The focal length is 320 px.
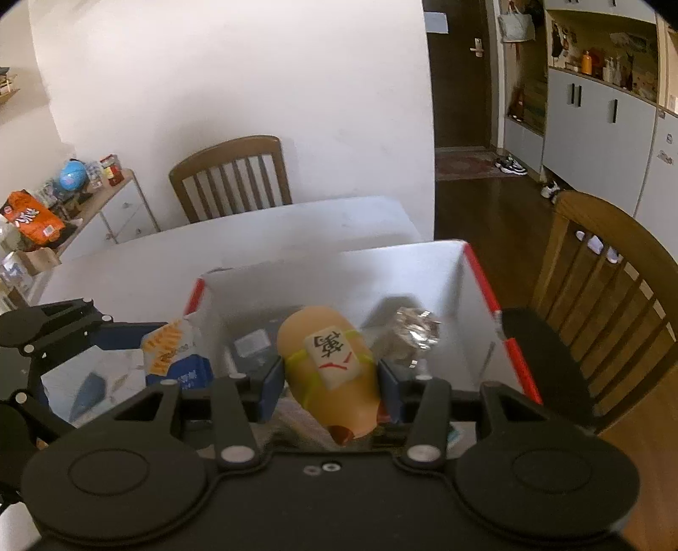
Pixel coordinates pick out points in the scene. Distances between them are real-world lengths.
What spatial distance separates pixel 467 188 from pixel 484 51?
1.397 metres

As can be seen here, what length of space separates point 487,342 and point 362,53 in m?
1.109

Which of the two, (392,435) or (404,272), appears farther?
(404,272)

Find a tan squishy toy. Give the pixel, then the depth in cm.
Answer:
(328, 365), 13.2 cm

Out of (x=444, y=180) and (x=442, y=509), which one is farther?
(x=444, y=180)

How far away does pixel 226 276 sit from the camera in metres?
0.312

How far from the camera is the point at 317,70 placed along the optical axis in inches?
36.92

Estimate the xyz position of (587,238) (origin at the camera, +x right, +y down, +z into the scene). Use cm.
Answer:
(55.5, -11.3, 51.6)

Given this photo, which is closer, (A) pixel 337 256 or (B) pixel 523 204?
(A) pixel 337 256

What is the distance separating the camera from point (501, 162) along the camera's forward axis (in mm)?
2254

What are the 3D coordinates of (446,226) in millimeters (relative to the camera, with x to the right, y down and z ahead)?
(695, -390, 1811)

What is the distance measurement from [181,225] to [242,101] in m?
0.640

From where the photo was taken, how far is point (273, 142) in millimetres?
1056

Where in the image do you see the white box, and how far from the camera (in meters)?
(415, 271), 0.313 meters

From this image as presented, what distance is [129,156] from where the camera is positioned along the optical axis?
1.073 metres

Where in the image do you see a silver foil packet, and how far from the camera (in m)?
(413, 335), 0.270 m

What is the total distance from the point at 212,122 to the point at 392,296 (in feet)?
3.597

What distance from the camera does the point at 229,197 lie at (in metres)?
1.195

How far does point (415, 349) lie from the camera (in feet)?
0.875

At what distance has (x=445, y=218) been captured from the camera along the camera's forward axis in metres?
1.869
